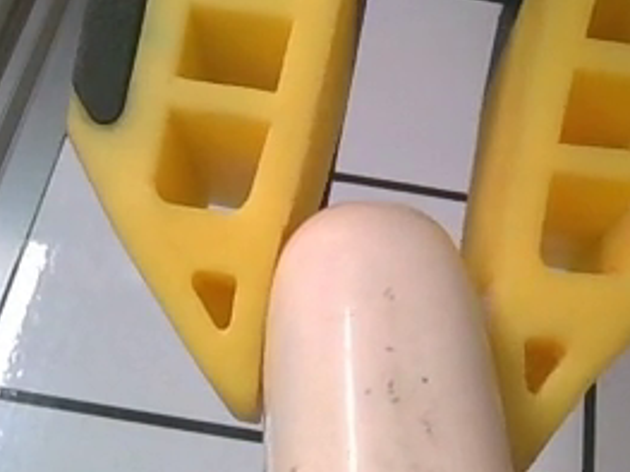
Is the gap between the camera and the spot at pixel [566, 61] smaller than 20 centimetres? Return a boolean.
True
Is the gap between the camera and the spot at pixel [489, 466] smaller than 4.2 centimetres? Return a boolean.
False
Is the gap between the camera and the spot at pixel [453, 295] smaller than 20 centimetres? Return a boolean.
True
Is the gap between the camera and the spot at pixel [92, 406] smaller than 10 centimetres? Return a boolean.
False
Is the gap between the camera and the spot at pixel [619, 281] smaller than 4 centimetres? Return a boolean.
False
